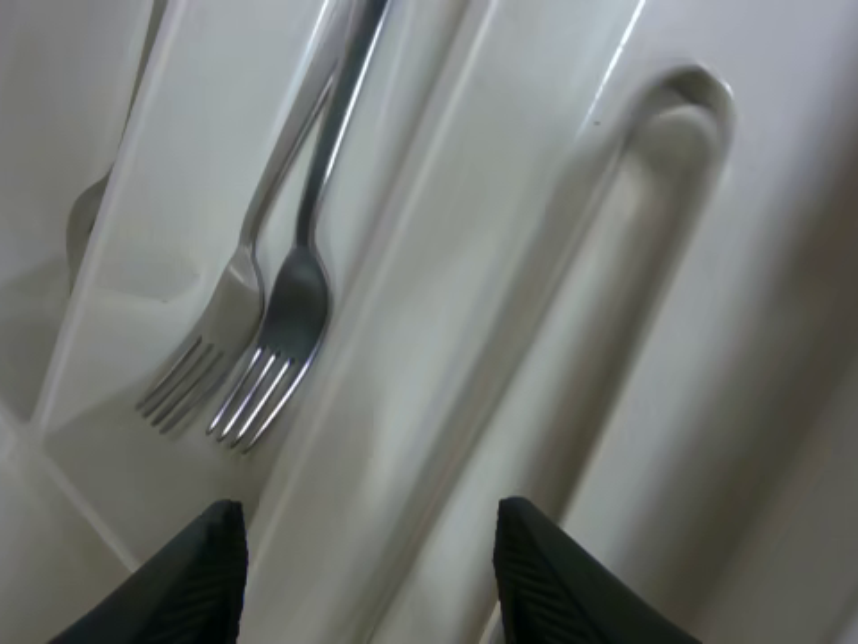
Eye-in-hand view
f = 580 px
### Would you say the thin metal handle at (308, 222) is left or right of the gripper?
Left.

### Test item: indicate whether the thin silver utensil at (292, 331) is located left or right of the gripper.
Left.

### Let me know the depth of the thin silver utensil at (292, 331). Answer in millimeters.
193 mm.

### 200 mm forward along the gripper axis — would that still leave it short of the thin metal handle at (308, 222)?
No.

